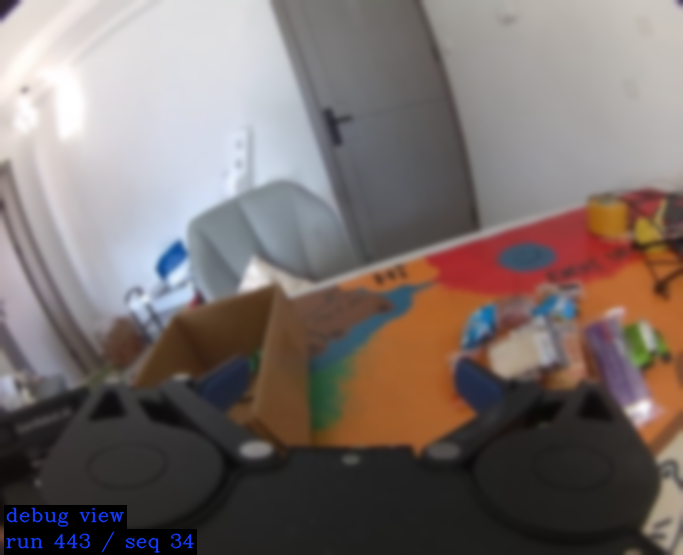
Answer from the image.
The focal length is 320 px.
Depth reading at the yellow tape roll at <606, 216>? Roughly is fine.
The depth is 38 centimetres.

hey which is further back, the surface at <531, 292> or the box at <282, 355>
The surface at <531, 292>, by depth.

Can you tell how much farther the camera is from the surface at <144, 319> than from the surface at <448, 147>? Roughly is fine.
Depth difference is 27 centimetres.

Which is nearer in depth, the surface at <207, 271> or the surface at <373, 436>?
Looks like the surface at <373, 436>.

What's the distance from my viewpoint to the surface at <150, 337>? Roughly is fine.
Close to 206 centimetres.

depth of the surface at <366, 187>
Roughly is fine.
Its depth is about 183 centimetres.

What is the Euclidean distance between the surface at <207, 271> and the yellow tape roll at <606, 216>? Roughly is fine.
I'd say 88 centimetres.

